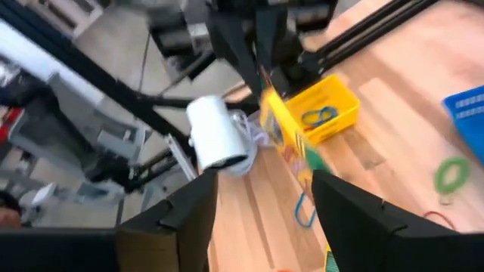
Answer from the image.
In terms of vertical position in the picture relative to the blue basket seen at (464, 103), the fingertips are further down.
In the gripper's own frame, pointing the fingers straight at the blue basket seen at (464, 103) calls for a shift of 33.5 cm right and 2.8 cm down.
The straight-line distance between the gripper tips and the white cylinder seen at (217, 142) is 40.1 cm.
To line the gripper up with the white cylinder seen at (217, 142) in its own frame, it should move 6.2 cm left and 13.3 cm down.
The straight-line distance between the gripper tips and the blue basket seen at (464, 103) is 43.6 cm.
